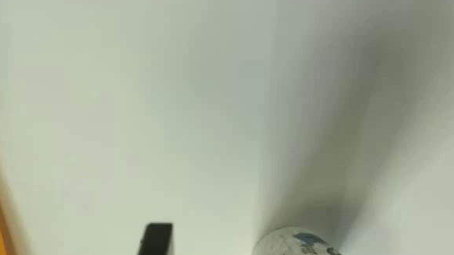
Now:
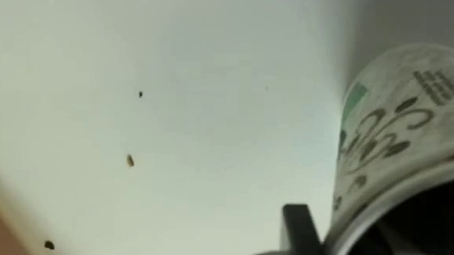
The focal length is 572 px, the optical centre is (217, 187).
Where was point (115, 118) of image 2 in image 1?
[121, 251]
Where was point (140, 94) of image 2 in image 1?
hidden
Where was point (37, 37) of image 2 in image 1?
[94, 195]
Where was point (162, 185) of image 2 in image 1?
out of view
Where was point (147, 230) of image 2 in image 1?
out of view
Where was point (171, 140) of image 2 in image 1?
out of view
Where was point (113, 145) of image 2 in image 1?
out of view
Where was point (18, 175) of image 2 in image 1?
out of view
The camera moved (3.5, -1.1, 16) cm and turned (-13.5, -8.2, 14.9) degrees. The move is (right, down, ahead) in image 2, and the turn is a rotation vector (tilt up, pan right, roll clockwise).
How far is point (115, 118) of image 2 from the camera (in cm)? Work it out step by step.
In image 1: (121, 251)
Lens distortion: small
Corrected for the turn = (121, 251) rotated by (13.5, 8.2, -14.9) degrees = (205, 129)
Disparity in x = 205 - 115 = 90 px
Pixels from centre = 205 - 217 = -12 px
Depth = (focal length * move right - pixels from centre * move ahead) / disparity = (572 * 3.5 - (-12) * 16) / 90 = (2002 - (-192)) / 90 = 2194 / 90 = 24.4 cm
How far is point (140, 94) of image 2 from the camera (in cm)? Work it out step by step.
In image 1: hidden, so can't triangulate
Depth by eye: about 23.8 cm
